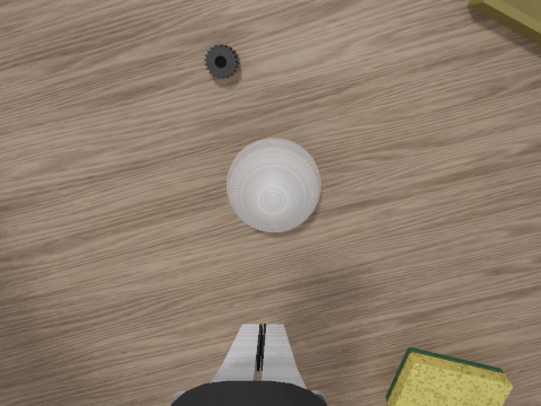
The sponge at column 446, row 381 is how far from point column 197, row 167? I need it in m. 0.283 metres
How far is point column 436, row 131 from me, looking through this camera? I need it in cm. 32.5 centimetres
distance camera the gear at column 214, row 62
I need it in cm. 29.4 centimetres
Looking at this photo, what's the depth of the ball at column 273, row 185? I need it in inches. 10.8 inches
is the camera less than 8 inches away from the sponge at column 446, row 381 No
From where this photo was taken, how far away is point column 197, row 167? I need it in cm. 33.9 centimetres
